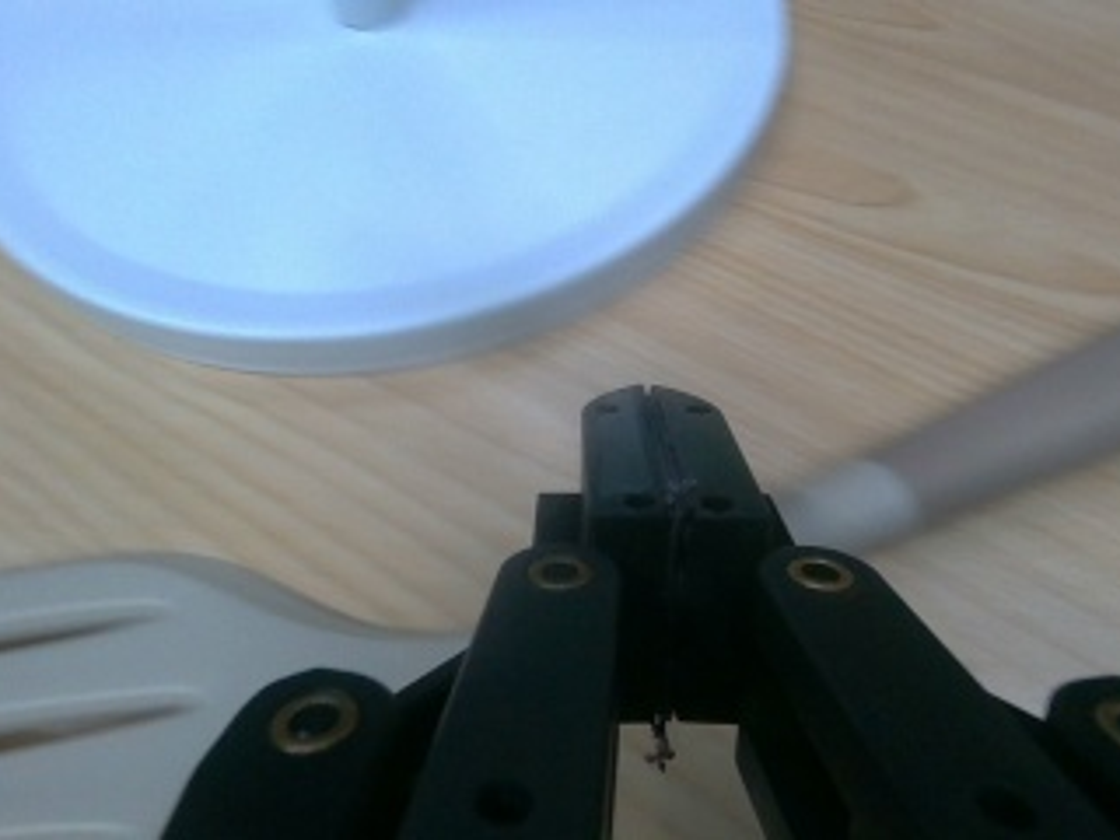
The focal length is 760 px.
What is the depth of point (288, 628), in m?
0.112
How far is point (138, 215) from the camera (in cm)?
16.6
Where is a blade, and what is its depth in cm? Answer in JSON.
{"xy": [40, 659], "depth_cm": 10.9}
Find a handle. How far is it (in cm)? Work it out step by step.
Position in the image: (1090, 411)
Opposite edges: (1039, 370), (1079, 467)
Span in the image = sqrt((1079 - 1039)^2 + (467 - 370)^2) = 105 px
Real span ≈ 2.1 cm
Distance from the camera = focal length * real span / span in the image = 760 * 2.1 / 105 = 15.2 cm
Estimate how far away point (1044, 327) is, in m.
0.158
